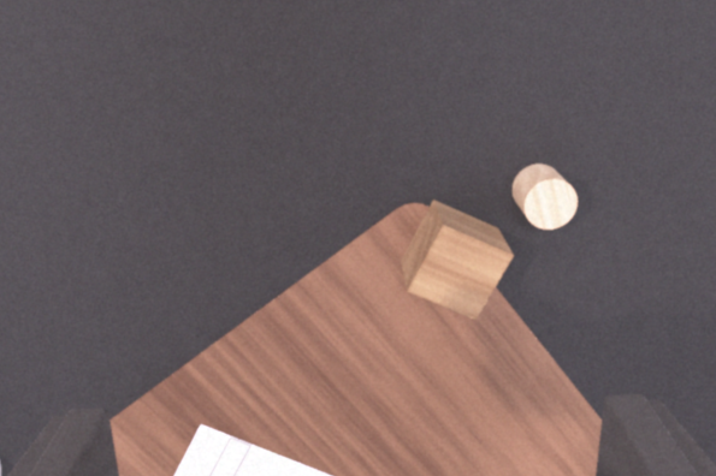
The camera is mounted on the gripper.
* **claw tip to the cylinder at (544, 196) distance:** 7.0 in
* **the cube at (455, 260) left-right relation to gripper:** right
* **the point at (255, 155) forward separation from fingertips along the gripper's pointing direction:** 7.1 in
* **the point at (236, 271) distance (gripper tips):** 7.6 in
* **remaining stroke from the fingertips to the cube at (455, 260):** 6.0 in
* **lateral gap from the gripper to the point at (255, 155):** 1.5 in left
